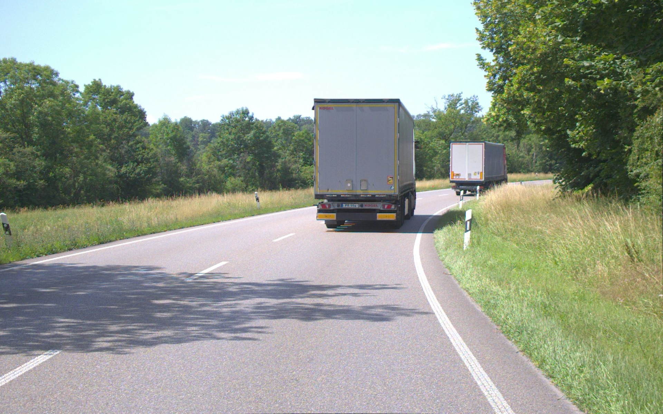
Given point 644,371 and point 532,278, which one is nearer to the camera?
point 644,371

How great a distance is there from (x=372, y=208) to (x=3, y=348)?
2412 cm

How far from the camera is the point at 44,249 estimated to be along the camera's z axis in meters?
24.5

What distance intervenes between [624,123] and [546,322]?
20.9m

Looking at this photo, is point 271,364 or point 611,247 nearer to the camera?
point 271,364

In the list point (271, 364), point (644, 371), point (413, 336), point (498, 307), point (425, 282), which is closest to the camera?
point (644, 371)

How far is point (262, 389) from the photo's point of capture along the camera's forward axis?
876 centimetres

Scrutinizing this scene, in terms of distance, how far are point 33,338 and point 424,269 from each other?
10.2 metres

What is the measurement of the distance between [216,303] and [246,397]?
634 centimetres

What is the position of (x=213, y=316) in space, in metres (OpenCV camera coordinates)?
(-1.32, 1.29, 13.45)

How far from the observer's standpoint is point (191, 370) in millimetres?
9720

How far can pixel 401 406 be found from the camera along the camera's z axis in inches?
321

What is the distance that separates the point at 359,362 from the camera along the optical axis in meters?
10.0

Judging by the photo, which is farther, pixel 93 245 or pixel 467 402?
pixel 93 245

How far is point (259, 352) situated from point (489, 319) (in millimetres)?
3630

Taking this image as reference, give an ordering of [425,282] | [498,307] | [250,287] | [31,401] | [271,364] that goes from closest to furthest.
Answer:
[31,401]
[271,364]
[498,307]
[250,287]
[425,282]

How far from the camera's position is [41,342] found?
11.2 metres

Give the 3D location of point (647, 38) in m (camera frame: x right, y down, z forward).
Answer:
(3.34, -1.72, 12.43)

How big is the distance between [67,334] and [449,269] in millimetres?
10181

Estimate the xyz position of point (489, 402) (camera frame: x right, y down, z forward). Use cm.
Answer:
(113, 140, 835)

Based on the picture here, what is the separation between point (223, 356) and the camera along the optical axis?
1041 centimetres

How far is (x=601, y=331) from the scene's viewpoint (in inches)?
459

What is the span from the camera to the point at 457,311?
14.3 meters
